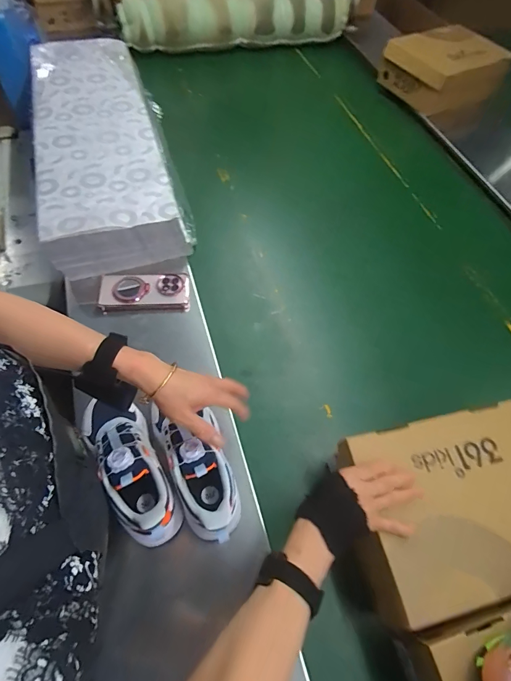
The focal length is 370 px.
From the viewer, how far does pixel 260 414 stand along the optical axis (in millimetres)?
627

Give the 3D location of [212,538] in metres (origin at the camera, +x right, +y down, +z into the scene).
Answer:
(-0.056, 0.260, 0.481)

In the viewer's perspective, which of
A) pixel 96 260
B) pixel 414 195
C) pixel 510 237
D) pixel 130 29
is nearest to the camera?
pixel 96 260

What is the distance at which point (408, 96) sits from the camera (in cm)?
110.6

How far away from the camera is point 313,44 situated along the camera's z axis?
1.306 metres

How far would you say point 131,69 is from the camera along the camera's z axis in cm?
94.1

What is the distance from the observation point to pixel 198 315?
0.699 m

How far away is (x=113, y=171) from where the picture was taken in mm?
744

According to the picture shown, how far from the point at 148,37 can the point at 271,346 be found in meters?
1.143

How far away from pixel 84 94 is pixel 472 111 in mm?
1158

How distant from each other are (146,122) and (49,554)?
2.865ft

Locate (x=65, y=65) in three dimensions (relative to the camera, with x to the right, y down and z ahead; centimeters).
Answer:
(-48.6, -70.5, 94.1)

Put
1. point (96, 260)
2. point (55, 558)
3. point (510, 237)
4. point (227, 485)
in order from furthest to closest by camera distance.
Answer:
1. point (510, 237)
2. point (96, 260)
3. point (227, 485)
4. point (55, 558)

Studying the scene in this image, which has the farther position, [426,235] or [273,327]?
[426,235]

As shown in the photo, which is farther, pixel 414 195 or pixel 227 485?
pixel 414 195

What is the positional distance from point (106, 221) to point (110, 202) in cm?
5.9

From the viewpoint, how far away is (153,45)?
46.35 inches

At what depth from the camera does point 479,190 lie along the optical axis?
0.933 m

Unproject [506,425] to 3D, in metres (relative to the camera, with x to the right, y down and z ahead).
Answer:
(0.353, 0.119, 0.517)

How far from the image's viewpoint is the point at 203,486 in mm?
497

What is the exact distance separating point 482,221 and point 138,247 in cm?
78.9

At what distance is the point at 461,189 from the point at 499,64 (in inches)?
19.22

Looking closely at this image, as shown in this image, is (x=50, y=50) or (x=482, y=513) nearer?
(x=482, y=513)
